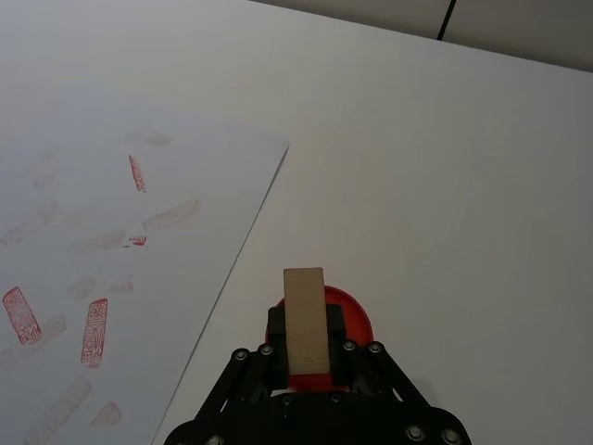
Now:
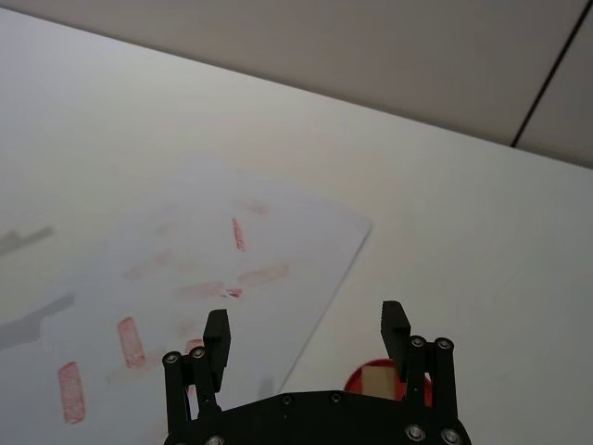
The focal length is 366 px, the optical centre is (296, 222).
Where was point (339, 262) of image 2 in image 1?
[254, 191]
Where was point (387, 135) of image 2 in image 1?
[301, 38]
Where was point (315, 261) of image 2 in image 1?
[227, 194]
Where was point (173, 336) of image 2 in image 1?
[71, 299]
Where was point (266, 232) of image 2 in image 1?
[168, 167]
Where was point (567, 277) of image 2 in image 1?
[493, 178]
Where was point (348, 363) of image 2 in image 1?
[272, 300]
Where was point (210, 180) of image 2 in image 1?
[96, 113]
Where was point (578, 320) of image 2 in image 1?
[503, 220]
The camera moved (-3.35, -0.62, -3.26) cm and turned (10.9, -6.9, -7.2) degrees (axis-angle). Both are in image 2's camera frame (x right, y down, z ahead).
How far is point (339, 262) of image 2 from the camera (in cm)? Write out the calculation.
In image 1: (254, 191)
Lens distortion: small
Without the rotation = (254, 191) rotated by (-10.9, 6.9, 7.2) degrees = (298, 258)
Disparity in x = 298 − 339 = -41 px
Pixels from centre = 298 − 296 = 2 px
Depth = (focal length × move right − pixels from centre × move ahead) ÷ disparity = (366 × (-3.35) − 2 × (-3.26)) ÷ (-41) = (-1226.1 − (-6.52)) ÷ (-41) = -1219.58 ÷ (-41) = 29.7 cm
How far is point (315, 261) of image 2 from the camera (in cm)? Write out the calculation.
In image 1: (227, 194)
Lens distortion: small
Without the rotation = (227, 194) rotated by (-10.9, 6.9, 7.2) degrees = (271, 258)
Disparity in x = 271 − 315 = -44 px
Pixels from centre = 271 − 296 = -25 px
Depth = (focal length × move right − pixels from centre × move ahead) ÷ disparity = (366 × (-3.35) − (-25) × (-3.26)) ÷ (-44) = (-1226.1 − 81.5) ÷ (-44) = -1307.6 ÷ (-44) = 29.7 cm
